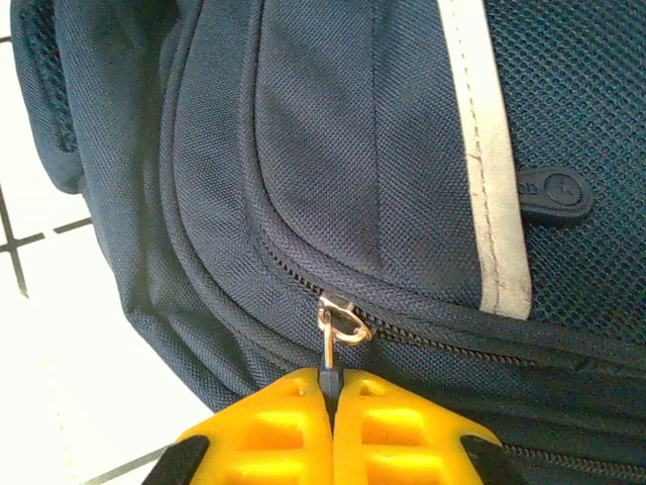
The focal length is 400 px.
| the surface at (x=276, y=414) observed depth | 7.1 cm. |
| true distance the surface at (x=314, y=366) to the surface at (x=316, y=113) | 6.3 cm. |
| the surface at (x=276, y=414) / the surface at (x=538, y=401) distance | 6.6 cm. |
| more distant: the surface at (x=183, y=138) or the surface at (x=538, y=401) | The surface at (x=183, y=138). |
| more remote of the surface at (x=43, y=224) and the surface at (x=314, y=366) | The surface at (x=43, y=224). |
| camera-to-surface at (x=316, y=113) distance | 10.1 cm. |
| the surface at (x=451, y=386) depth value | 9.5 cm. |
